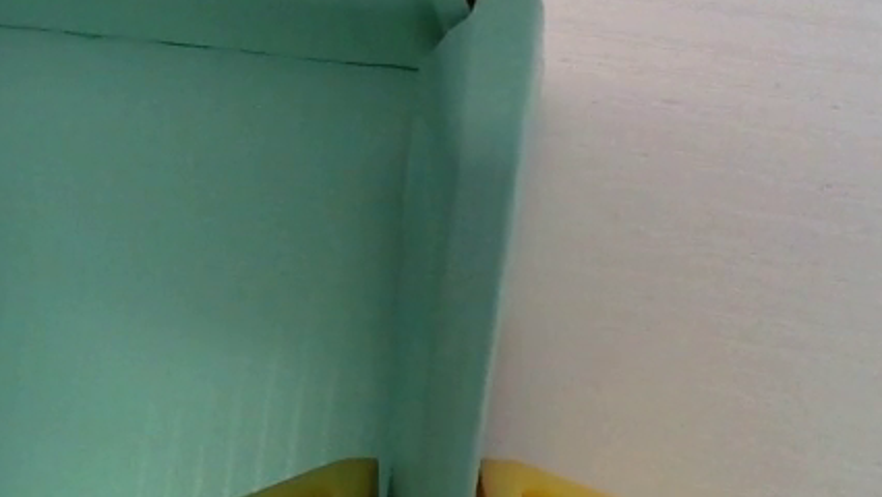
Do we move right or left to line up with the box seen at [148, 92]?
left

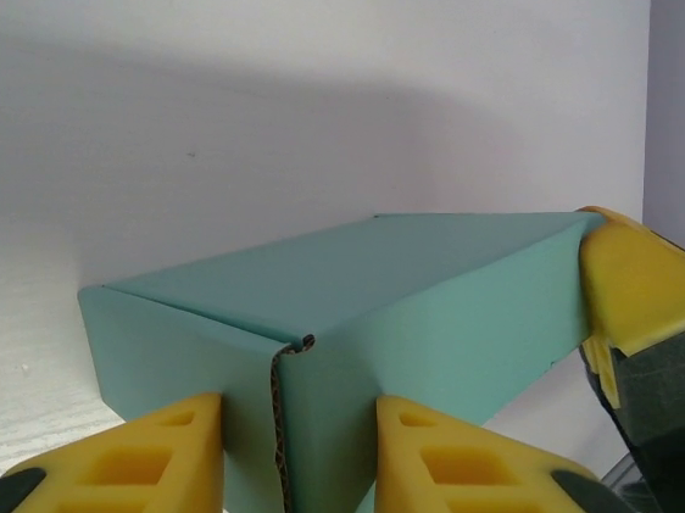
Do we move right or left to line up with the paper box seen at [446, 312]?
right

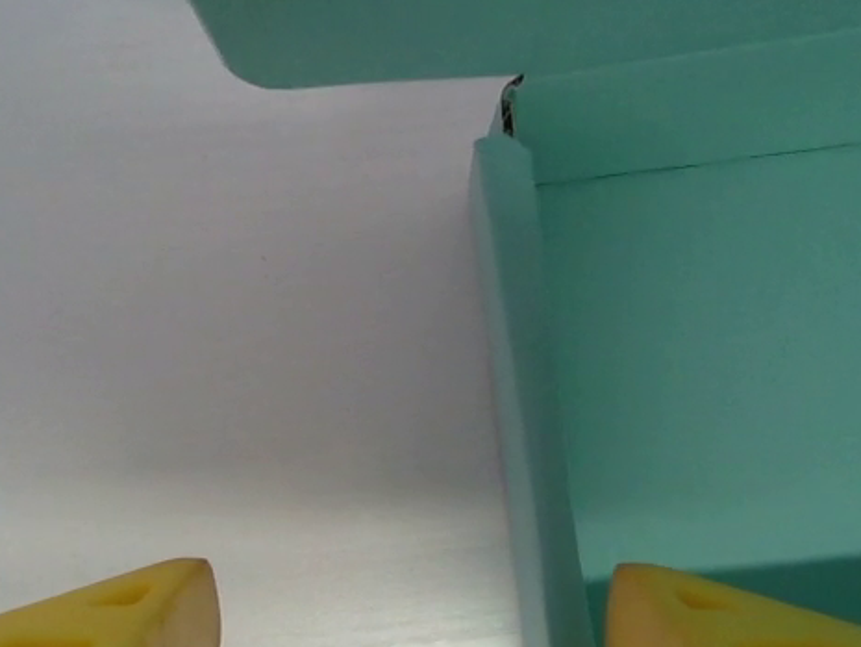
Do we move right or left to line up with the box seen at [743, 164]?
right

